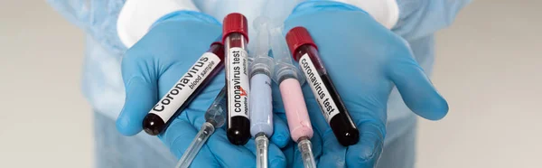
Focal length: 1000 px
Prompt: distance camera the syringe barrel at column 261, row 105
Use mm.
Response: 711 millimeters

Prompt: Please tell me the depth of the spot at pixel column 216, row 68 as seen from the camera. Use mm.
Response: 761 millimeters

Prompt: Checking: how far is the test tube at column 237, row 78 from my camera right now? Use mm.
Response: 729 millimeters

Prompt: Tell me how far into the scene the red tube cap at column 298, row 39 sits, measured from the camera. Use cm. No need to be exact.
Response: 78 centimeters

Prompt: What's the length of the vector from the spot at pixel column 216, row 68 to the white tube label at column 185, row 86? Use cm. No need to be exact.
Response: 4 centimeters

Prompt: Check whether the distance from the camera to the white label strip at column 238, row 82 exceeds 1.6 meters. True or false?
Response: false

